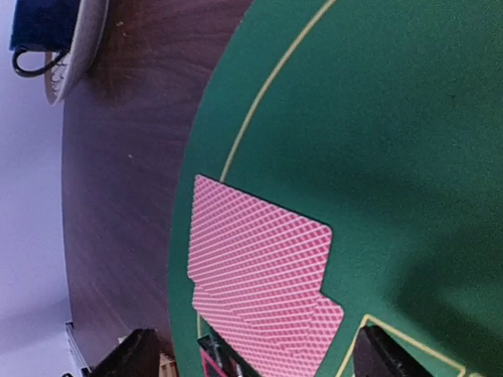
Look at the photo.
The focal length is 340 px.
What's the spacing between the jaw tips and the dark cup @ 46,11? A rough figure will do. The separation between the fingertips and the dark cup @ 46,11 measures 38 centimetres.
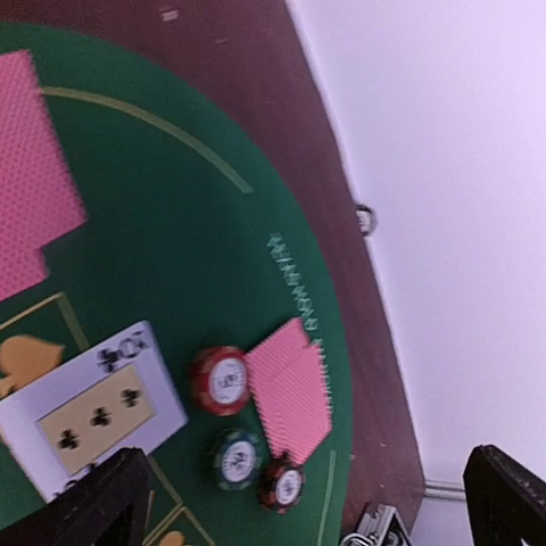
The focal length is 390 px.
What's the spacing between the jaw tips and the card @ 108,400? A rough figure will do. The separation between the fingertips and the card @ 108,400 measures 11 centimetres.
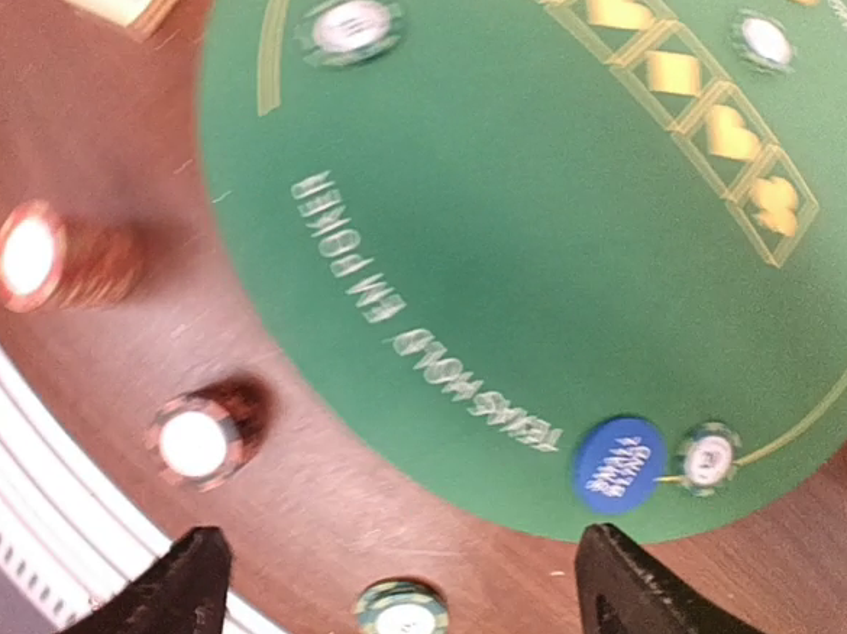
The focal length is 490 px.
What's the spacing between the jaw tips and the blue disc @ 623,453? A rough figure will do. The separation between the fingertips and the blue disc @ 623,453 measures 16 centimetres.
